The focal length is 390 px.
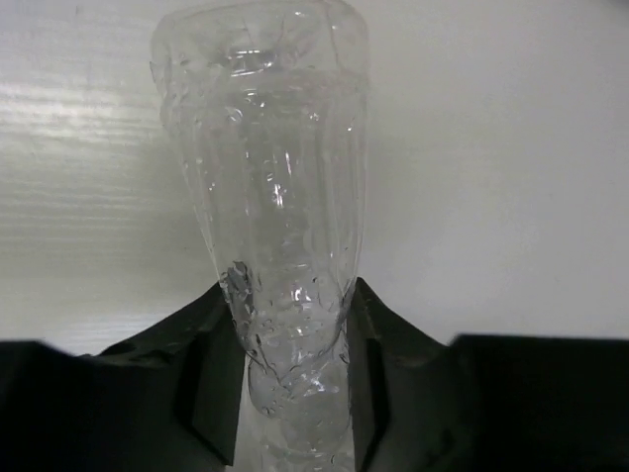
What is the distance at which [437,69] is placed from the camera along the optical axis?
211mm

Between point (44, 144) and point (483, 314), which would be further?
point (483, 314)

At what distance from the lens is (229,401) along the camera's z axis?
10.7 cm

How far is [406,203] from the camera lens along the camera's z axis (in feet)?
0.724

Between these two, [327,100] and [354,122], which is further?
[354,122]

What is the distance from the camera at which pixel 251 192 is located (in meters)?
0.156

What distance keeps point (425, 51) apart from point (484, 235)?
115 mm

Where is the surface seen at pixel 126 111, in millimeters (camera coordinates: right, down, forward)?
(-81, -53, 166)

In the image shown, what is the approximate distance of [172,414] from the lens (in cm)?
6.6

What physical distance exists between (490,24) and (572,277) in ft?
0.604

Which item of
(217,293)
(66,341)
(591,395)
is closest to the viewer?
(591,395)

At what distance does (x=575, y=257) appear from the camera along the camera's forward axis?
0.905 ft

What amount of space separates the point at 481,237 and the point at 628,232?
139 millimetres

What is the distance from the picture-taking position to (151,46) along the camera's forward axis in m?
0.164

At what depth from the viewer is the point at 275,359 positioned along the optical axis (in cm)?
13.7

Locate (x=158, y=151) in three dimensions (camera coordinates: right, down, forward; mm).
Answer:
(-69, -38, 173)

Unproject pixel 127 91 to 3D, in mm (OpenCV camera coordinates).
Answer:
(-80, -62, 165)

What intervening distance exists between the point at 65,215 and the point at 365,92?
15.1 cm

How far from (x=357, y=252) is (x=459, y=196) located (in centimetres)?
7.3

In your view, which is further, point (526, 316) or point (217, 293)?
point (526, 316)

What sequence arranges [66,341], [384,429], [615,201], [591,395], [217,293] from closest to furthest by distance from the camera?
[591,395] → [384,429] → [217,293] → [66,341] → [615,201]

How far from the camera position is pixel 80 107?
0.160m

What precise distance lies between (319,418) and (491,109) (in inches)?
7.62
